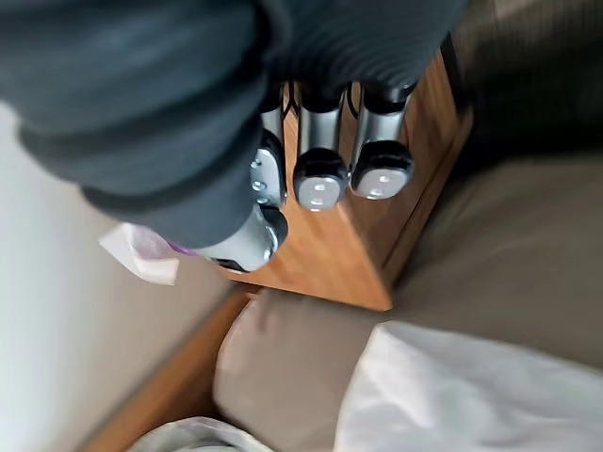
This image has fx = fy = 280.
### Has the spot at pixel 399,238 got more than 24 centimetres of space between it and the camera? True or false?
true

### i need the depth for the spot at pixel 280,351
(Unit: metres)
0.483 metres

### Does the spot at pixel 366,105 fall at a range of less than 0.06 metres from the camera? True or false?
false

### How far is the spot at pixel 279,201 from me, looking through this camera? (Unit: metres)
0.112 metres

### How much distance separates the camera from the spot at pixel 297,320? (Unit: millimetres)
514 millimetres

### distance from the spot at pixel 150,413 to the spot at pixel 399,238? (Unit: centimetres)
51.5 centimetres

